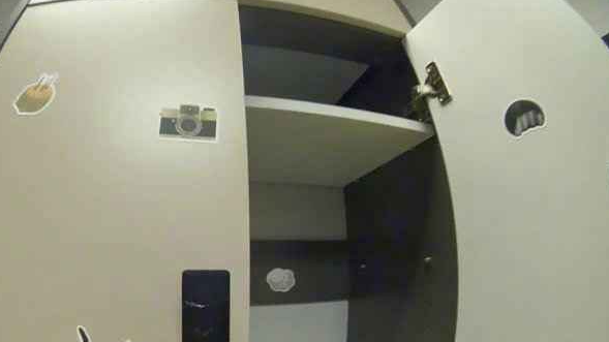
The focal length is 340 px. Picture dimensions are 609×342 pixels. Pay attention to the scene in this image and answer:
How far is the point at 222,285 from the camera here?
178 millimetres

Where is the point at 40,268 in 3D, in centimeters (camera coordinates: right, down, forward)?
(-17.7, 7.1, 16.2)

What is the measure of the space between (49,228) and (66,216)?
1.7cm

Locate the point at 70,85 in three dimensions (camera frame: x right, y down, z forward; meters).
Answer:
(-0.189, -0.094, 0.223)

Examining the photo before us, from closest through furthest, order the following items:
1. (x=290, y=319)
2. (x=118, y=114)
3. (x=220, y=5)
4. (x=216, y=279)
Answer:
(x=216, y=279) < (x=118, y=114) < (x=220, y=5) < (x=290, y=319)

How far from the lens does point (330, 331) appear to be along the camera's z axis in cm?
54.1

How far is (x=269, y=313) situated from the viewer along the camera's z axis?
0.511 metres

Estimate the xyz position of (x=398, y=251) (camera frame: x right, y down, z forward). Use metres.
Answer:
(0.136, 0.119, 0.437)

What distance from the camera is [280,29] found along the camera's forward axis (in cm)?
40.7

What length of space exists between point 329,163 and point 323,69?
172 millimetres

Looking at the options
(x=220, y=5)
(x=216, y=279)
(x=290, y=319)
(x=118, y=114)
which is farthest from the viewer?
(x=290, y=319)

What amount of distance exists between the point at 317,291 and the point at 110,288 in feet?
1.418

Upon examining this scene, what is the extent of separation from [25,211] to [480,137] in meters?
0.411

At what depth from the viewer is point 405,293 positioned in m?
0.404

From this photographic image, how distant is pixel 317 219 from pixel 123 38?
0.453 metres

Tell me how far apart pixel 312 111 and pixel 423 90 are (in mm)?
157

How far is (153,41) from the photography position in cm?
27.3

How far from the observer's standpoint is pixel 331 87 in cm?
56.2

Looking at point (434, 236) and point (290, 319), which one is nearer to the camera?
point (434, 236)

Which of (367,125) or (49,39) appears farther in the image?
(367,125)

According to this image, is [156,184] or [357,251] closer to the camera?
[156,184]

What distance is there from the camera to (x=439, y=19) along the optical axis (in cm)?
34.7

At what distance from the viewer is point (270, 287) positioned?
0.525m
